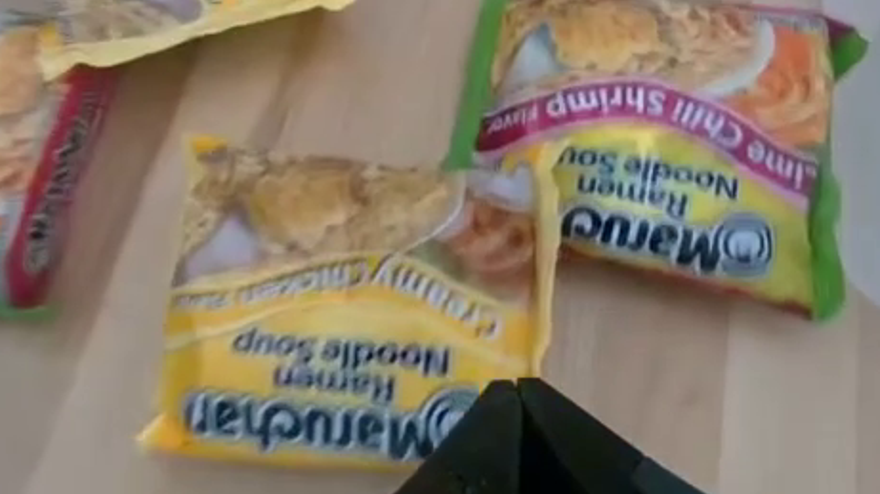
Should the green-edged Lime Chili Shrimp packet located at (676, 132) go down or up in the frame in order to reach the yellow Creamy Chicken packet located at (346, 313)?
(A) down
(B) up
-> (A)
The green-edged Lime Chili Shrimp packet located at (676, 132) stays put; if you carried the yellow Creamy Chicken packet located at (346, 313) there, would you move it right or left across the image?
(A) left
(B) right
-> (B)
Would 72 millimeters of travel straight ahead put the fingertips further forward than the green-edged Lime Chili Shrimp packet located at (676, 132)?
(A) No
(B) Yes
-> (A)
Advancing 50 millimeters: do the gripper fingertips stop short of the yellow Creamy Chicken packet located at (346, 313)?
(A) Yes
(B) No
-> (A)
